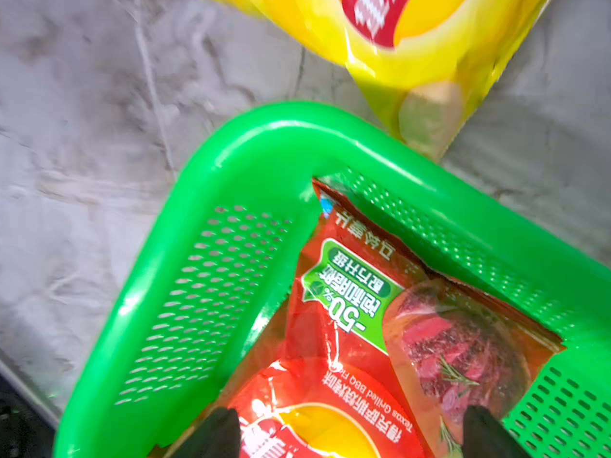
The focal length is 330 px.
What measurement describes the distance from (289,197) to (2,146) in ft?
1.11

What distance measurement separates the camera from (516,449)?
67 mm

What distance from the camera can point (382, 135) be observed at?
14.0cm

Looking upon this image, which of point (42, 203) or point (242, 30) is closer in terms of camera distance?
point (242, 30)

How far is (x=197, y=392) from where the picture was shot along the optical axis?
9.69 inches

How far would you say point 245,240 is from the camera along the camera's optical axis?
0.20m

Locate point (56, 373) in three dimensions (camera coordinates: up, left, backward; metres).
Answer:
(-0.128, 0.231, -0.342)

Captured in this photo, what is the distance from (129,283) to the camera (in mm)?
181

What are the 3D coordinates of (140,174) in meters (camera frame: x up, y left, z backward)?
(0.045, 0.141, -0.310)

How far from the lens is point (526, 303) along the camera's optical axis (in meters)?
0.15

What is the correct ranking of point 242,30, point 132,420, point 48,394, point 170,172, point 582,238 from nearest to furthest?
point 582,238, point 132,420, point 242,30, point 170,172, point 48,394

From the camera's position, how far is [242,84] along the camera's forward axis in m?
0.28

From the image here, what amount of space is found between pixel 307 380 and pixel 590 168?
0.689ft

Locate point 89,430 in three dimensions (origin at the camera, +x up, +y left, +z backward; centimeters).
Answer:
(-10.2, 11.5, -19.3)

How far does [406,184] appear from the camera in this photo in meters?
0.14

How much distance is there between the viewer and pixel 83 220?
0.33 metres

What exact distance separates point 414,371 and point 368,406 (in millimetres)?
28

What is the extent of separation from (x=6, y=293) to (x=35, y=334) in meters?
0.05

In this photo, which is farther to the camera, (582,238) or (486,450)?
(582,238)

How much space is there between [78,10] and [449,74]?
1.153 feet

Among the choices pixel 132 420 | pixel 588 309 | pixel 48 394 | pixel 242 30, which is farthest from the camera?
pixel 48 394

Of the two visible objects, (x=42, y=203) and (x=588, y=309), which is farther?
(x=42, y=203)

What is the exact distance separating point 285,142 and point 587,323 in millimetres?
158
